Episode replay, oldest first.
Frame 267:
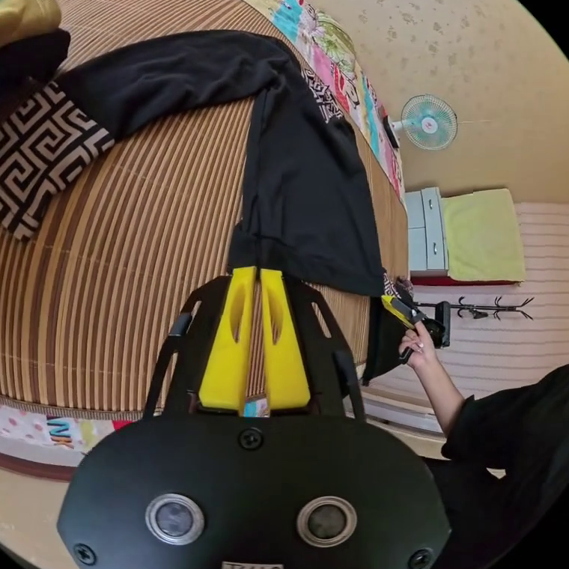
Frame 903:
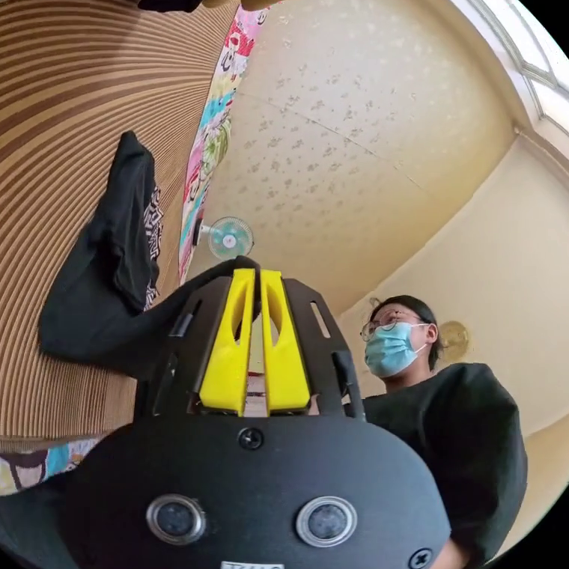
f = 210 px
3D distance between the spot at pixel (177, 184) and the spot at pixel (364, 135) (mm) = 1614
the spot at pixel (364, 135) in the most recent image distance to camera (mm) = 1483
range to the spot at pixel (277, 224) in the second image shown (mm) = 2236
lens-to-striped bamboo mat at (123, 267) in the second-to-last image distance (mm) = 185
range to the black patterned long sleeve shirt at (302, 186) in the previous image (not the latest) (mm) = 413
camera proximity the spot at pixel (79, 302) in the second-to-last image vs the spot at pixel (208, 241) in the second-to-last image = spot at pixel (79, 302) in the second-to-last image
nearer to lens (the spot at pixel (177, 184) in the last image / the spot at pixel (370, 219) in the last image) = spot at pixel (177, 184) in the last image
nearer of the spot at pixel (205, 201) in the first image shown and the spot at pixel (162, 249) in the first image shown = spot at pixel (162, 249) in the first image shown
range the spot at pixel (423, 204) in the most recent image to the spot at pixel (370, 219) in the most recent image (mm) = 726
